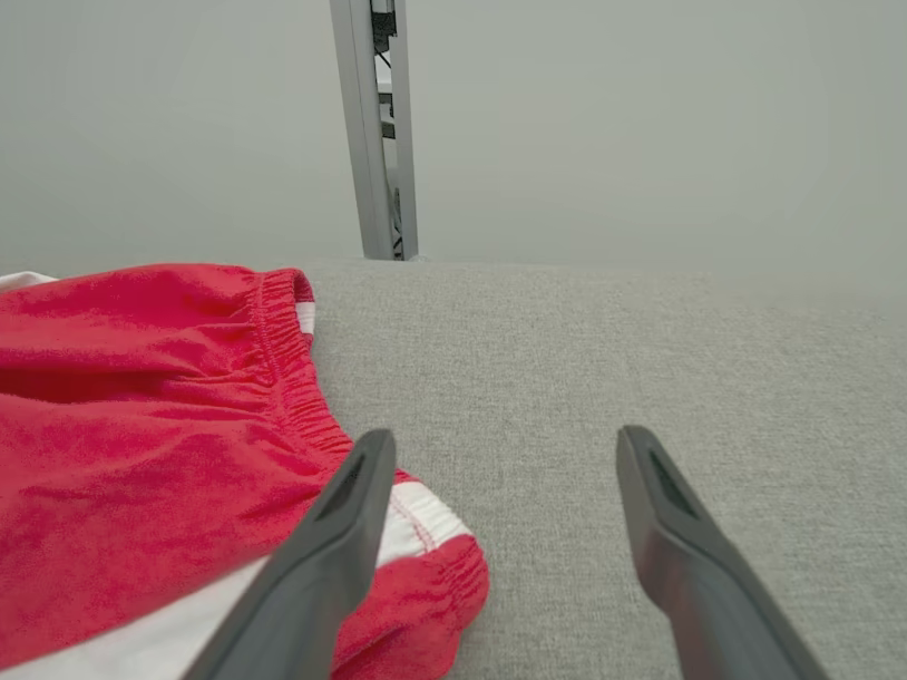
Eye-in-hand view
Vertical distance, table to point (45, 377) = 2.0cm
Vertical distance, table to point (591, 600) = 0.0cm
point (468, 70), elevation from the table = 7.0cm
